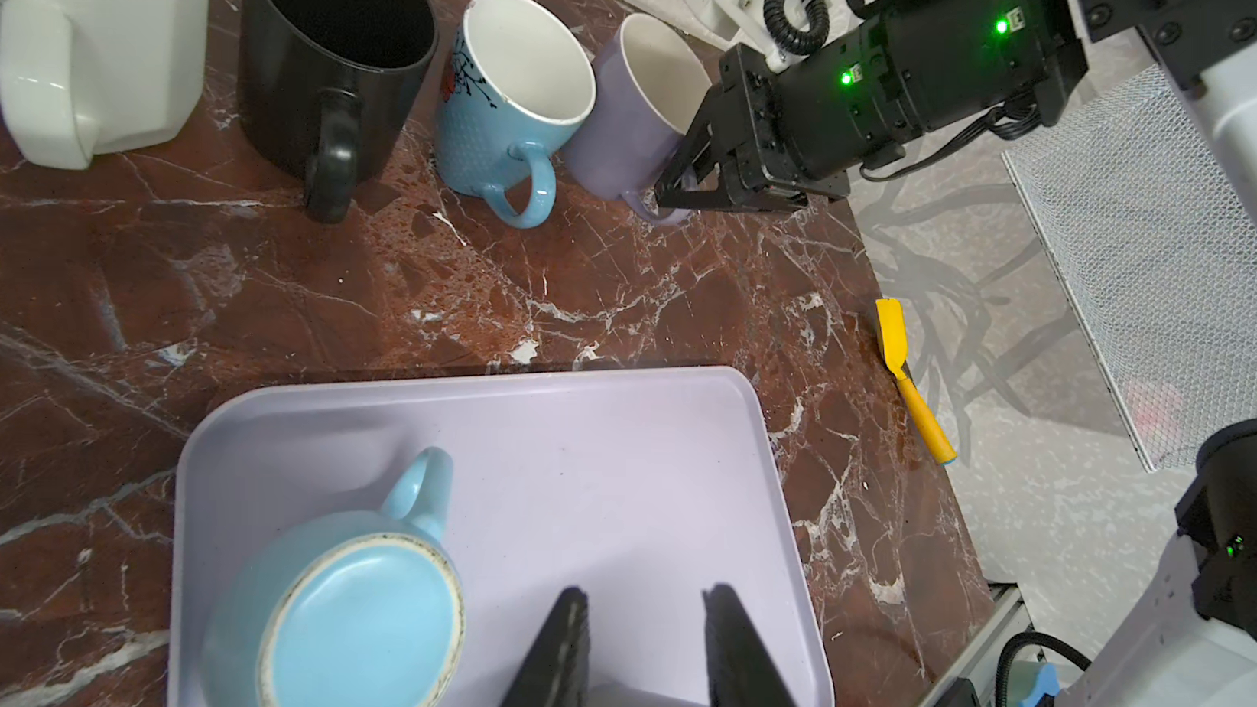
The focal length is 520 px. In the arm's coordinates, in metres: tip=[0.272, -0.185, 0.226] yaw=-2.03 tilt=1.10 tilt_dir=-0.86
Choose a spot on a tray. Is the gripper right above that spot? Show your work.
Tray: pixel (591, 436)
Where the gripper would land: (441, 623)
Offset right in the image: about 0.116 m
Offset up in the image: about 0.104 m
Image right, in the arm's axes = (cos(yaw), sin(yaw)) = (cos(-2.03), sin(-2.03)) = (-0.443, -0.896)
Image up, in the arm's axes = (-sin(yaw), cos(yaw)) = (0.896, -0.443)
Move = offset right * image right + offset up * image up = 0.116 * (-0.443, -0.896) + 0.104 * (0.896, -0.443) = (0.042, -0.150) m
Goal = tip + move = (0.272, -0.185) + (0.042, -0.150) = (0.314, -0.335) m
Distance to move = sqrt(0.042^2 + (-0.150)^2) = 0.156 m
Lined up (within 0.02 m)? 0.156 >= 0.02, so no
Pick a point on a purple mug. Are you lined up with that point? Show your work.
Purple mug: pixel (633, 126)
Where the gripper would land: (441, 623)
Offset right in the image: about 0.068 m
Offset up in the image: about 0.250 m
Image right, in the arm's axes = (cos(yaw), sin(yaw)) = (cos(-2.03), sin(-2.03)) = (-0.443, -0.896)
Image up, in the arm's axes = (-sin(yaw), cos(yaw)) = (0.896, -0.443)
Move = offset right * image right + offset up * image up = 0.068 * (-0.443, -0.896) + 0.250 * (0.896, -0.443) = (0.194, -0.172) m
Goal = tip + move = (0.272, -0.185) + (0.194, -0.172) = (0.466, -0.357) m
Distance to move = sqrt(0.194^2 + (-0.172)^2) = 0.259 m
Lined up (within 0.02 m)? 0.259 >= 0.02, so no
